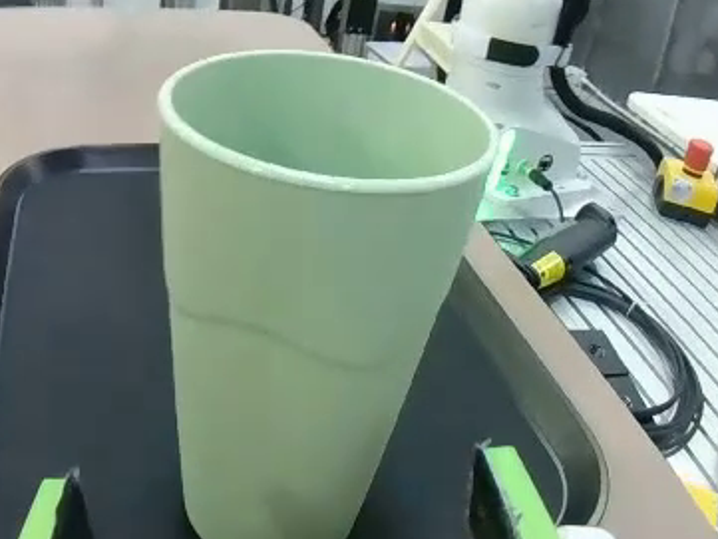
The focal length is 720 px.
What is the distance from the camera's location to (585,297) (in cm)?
69.6

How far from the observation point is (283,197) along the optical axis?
0.143 m

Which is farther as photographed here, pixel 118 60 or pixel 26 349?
pixel 118 60

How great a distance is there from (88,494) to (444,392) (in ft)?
0.542

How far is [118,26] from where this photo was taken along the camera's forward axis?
28.64 inches

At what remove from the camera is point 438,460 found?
0.294 metres

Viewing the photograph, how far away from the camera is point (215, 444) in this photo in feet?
0.651

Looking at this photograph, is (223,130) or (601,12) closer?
(223,130)

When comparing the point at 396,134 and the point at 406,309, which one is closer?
the point at 406,309

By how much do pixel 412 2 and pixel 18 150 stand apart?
2.200m

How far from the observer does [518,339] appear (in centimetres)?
35.7

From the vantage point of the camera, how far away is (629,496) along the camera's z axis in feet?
0.959

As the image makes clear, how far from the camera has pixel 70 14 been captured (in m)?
0.742

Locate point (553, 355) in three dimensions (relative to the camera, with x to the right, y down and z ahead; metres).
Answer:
(0.103, 0.045, 0.371)

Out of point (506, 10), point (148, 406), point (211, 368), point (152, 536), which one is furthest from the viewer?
point (506, 10)

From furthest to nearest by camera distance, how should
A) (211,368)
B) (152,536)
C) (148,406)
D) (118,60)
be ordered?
(118,60) → (148,406) → (152,536) → (211,368)

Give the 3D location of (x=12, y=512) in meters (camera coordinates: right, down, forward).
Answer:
(-0.123, 0.089, 0.230)

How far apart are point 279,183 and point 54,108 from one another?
1.508 ft

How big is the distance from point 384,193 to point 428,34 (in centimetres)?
174.8

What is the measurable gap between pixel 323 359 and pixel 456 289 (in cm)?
23.9

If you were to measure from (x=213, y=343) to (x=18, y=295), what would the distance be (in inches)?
8.01

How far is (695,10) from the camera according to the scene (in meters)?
2.842

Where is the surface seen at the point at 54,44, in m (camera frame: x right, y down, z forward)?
(-0.300, -0.224, 0.649)
